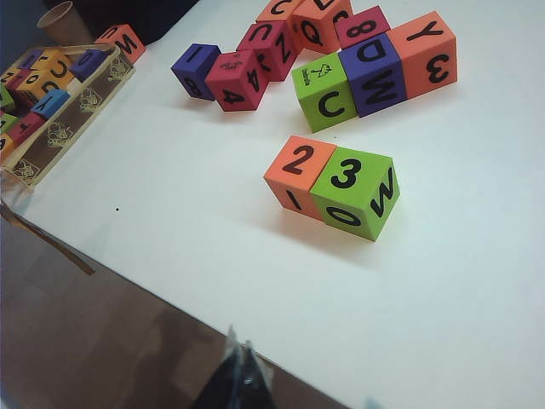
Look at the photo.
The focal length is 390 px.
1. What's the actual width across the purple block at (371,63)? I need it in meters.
Close to 0.049 meters.
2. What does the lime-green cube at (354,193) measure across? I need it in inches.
The lime-green cube at (354,193): about 2.6 inches.
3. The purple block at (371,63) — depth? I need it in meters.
About 0.368 meters from the camera.
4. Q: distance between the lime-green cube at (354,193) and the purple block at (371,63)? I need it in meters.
0.149 meters or so.
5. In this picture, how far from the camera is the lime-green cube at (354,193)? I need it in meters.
Looks like 0.294 meters.
